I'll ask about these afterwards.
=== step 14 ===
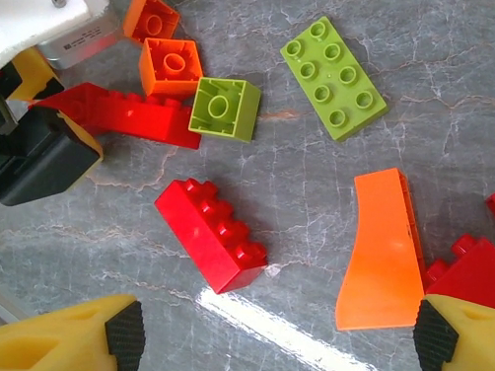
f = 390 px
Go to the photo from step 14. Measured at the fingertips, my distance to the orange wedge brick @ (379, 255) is 79 millimetres.
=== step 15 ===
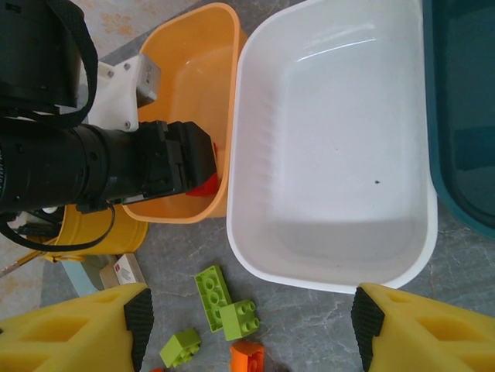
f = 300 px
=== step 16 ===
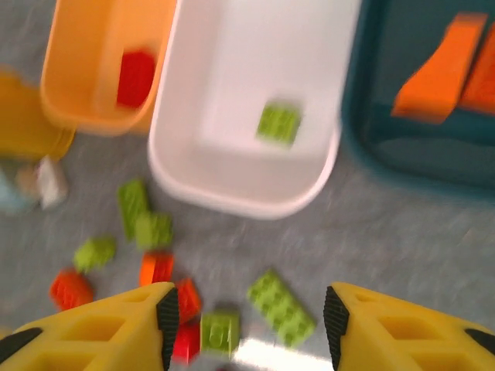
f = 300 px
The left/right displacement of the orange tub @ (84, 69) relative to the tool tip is 204 millimetres to the left.
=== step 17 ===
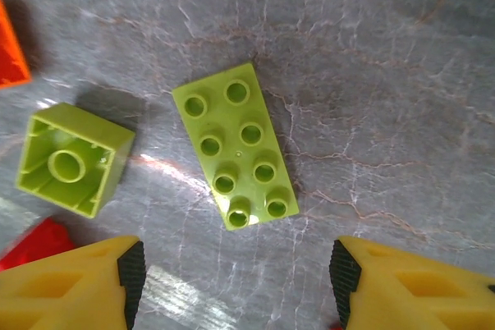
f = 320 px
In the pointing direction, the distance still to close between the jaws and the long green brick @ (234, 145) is 39 millimetres.
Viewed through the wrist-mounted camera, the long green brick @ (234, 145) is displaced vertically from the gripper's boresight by 14 millimetres up.
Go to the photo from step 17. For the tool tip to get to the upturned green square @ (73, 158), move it 62 millimetres to the left, 9 millimetres up and 36 millimetres forward.
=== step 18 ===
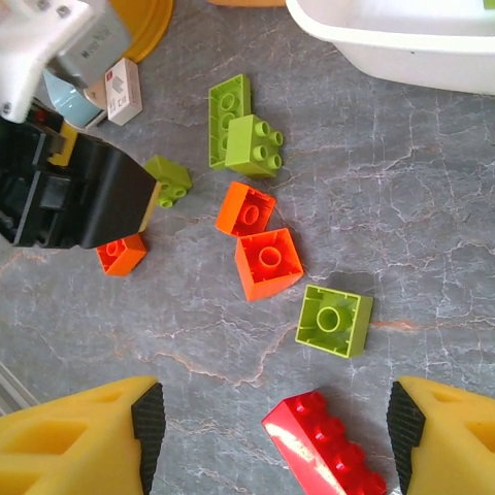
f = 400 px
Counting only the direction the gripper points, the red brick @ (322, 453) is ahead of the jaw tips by 59 millimetres.
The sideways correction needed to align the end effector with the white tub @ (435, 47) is 62 millimetres to the right.
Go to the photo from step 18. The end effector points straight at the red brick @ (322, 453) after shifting 22 millimetres to the right and 101 millimetres down.
